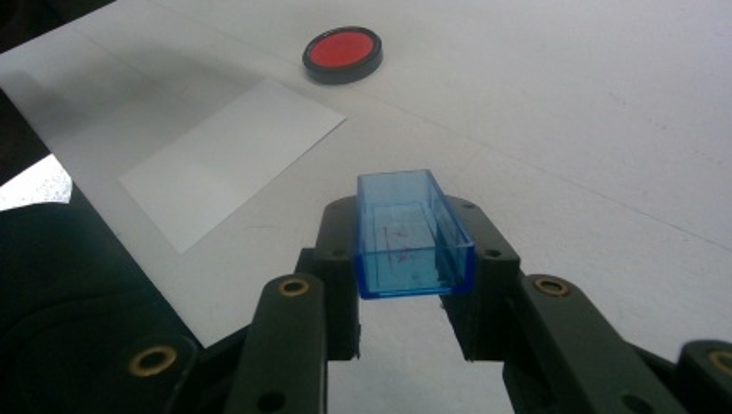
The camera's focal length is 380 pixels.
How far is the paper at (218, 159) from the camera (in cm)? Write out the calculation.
True size ≈ 14.4 cm
Opposite edges: (150, 216), (297, 95)
Size in pixels = √((297 − 150)² + (216 − 95)²) = 190 px
Distance = focal length × true size ÷ size in pixels = 380 × 14.4 ÷ 190 = 28.8 cm
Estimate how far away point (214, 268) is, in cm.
22.2
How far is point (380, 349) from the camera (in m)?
0.179
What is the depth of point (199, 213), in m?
0.250
